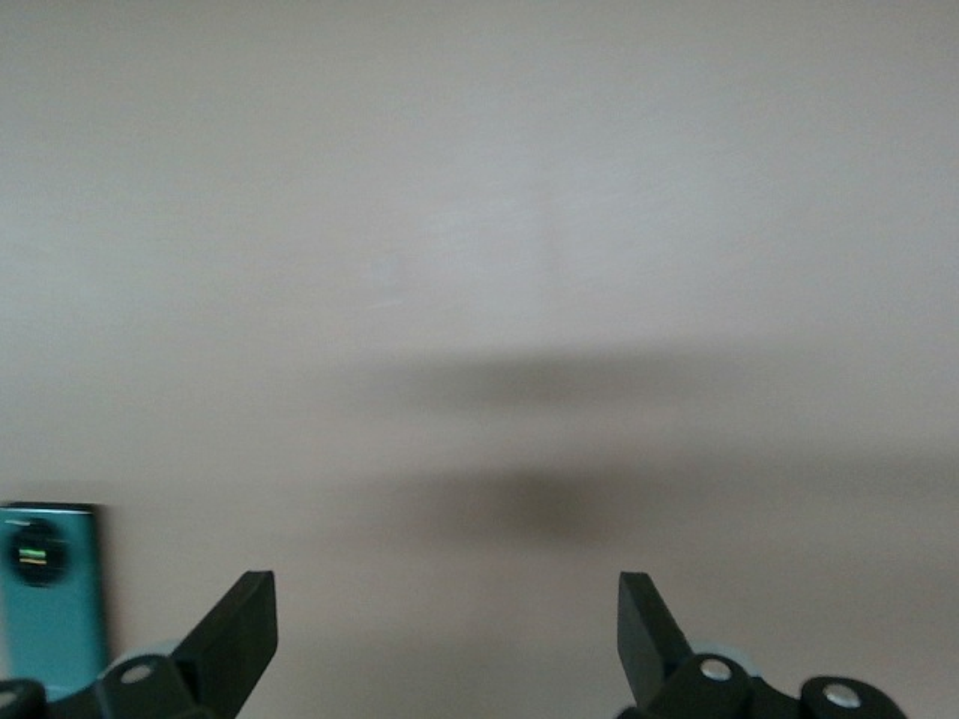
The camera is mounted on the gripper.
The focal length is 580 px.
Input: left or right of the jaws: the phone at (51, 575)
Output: left
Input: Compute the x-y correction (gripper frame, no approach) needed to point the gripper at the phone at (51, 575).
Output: left: 26.8 cm, down: 9.0 cm
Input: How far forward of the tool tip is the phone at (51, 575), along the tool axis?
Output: 19.8 cm
